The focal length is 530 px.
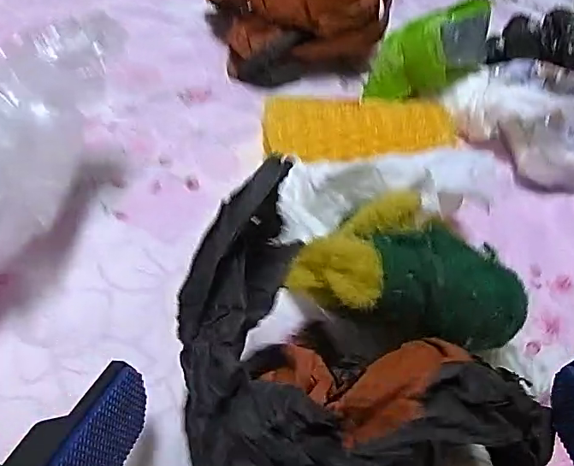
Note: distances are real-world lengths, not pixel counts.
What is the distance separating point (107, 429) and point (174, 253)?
0.085 m

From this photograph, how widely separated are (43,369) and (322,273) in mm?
92

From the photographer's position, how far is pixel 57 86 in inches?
6.20

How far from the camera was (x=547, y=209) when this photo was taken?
206 mm

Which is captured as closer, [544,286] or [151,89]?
[544,286]

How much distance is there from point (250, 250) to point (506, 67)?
0.621 ft

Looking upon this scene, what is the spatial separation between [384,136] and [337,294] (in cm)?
10.4

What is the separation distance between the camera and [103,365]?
0.146 meters

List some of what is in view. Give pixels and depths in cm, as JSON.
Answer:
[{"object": "black bag", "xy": [346, 462], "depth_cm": 9.3}]

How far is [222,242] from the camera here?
11.5cm

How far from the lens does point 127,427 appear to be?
106 mm

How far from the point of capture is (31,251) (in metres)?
0.170

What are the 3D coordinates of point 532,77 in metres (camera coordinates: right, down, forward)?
(0.115, -0.074, 0.222)

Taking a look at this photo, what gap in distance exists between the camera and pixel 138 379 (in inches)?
4.47

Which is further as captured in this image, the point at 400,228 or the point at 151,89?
the point at 151,89

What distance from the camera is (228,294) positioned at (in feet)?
0.373

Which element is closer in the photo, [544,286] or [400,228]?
[400,228]

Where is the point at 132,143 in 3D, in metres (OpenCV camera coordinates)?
(-0.064, -0.036, 0.209)
